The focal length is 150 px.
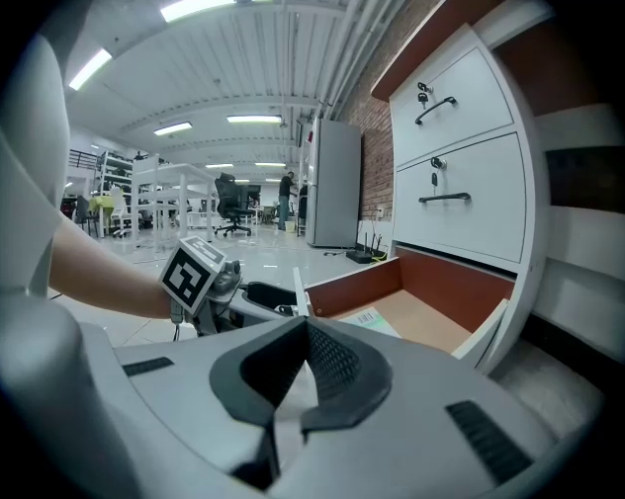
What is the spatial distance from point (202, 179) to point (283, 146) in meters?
3.736

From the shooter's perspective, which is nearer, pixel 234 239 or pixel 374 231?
pixel 374 231

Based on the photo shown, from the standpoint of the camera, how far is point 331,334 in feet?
0.278

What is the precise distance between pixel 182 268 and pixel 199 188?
607.6cm

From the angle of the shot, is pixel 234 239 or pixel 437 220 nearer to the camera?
pixel 437 220

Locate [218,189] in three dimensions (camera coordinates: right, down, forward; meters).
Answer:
(-1.650, -1.048, 2.222)

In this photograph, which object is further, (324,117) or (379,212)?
(324,117)

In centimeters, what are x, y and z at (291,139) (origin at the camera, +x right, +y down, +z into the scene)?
(-64.9, -342.3, 396.7)

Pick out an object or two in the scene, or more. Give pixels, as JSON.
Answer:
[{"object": "drawer", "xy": [446, 283]}]

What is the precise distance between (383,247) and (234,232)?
2.590m

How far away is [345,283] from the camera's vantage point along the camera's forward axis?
342mm

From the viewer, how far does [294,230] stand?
3.515 meters

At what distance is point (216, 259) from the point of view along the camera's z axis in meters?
0.174

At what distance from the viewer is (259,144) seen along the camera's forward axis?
153.34 inches

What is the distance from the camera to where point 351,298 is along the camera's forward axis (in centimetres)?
34.7

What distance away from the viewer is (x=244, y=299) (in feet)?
0.576

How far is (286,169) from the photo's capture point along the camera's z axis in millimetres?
4320

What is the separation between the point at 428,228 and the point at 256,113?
4169 millimetres
